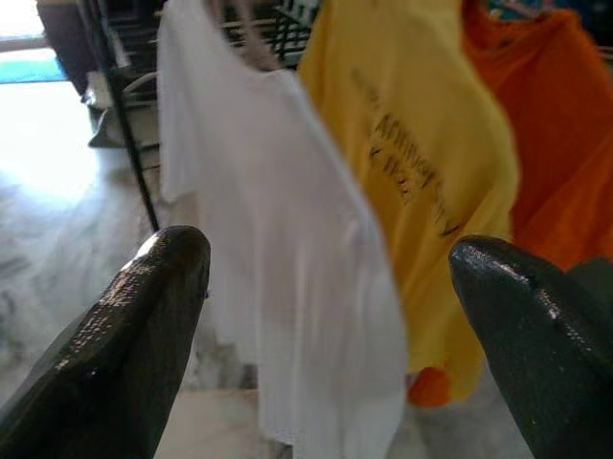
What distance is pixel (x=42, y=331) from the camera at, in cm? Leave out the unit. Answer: 90.0
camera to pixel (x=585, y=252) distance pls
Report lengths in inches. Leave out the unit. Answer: 13.8
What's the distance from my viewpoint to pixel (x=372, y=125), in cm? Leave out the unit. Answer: 41.4
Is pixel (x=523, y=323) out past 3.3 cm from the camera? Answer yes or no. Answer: yes
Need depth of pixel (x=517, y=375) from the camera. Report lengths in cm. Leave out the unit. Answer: 7.6
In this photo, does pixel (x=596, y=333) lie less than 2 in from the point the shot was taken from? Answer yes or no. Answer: no
